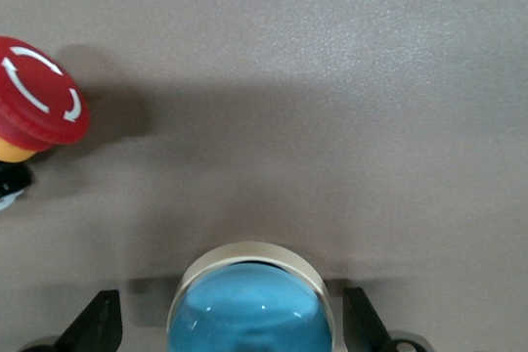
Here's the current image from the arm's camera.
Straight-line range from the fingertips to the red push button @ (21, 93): 0.112m.
